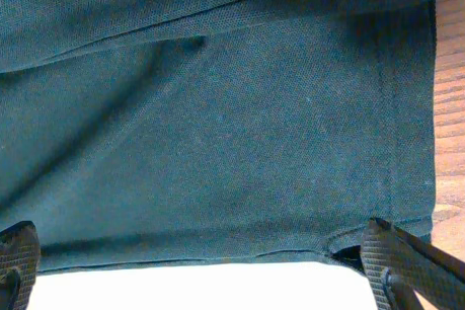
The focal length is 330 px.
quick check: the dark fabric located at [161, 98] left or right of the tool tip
left
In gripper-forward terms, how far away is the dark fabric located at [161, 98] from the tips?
7.5 centimetres
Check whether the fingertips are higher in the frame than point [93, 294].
yes
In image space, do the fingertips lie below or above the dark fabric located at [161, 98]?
below
